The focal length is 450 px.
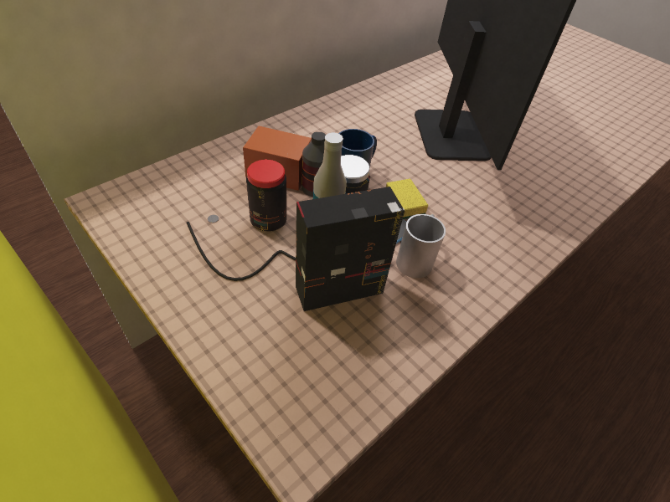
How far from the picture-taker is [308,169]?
94.2 cm

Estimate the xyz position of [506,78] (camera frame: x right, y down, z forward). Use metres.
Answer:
(0.335, -0.338, 0.878)

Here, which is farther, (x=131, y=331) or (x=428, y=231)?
(x=131, y=331)

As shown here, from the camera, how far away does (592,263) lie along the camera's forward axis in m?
2.023

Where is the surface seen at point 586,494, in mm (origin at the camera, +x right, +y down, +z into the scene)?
(773, 747, 1378)

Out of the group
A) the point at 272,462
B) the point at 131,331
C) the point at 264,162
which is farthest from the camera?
the point at 131,331

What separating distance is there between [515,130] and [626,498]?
1.252 meters

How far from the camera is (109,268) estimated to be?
1.294m

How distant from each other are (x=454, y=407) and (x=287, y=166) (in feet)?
3.432

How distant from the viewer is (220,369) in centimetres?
71.1

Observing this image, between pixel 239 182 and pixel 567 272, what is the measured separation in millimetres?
1591

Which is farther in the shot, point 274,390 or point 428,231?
point 428,231

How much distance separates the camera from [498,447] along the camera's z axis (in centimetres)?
145.2

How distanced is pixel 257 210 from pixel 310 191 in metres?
0.159

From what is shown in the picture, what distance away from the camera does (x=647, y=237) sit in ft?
7.098

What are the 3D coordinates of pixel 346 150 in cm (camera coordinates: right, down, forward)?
(2.4, -21.2, 94.2)

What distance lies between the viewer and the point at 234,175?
3.356 feet

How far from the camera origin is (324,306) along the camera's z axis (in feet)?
2.632

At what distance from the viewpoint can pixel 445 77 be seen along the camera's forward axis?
1.405 metres

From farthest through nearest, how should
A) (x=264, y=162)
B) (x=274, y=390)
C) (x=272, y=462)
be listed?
1. (x=264, y=162)
2. (x=274, y=390)
3. (x=272, y=462)

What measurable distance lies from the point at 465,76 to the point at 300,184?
1.508 ft

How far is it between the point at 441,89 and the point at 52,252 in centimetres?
163.6
